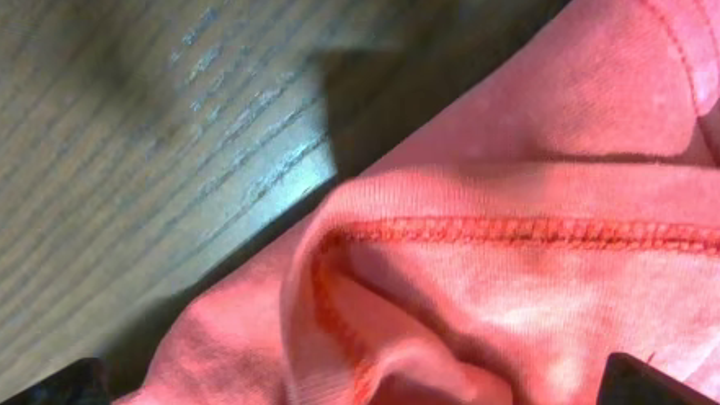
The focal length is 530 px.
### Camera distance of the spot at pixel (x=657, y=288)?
That's 4.9 inches.

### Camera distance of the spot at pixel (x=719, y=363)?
That's 5.7 inches.

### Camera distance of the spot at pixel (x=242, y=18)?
That's 4.6 inches.

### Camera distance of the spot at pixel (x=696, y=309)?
That's 5.1 inches.

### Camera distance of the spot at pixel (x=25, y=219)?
That's 5.5 inches.

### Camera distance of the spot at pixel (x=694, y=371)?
That's 5.6 inches.

